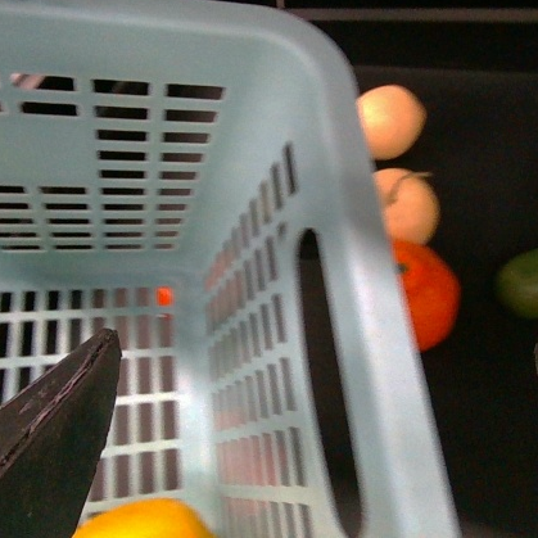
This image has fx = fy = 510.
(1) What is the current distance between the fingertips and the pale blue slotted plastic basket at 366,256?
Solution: about 73 mm
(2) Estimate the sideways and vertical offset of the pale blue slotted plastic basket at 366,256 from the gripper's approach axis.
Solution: right: 20 mm, then down: 20 mm
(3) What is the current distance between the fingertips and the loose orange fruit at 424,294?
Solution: about 312 mm
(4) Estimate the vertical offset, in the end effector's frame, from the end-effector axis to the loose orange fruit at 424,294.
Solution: down: 167 mm
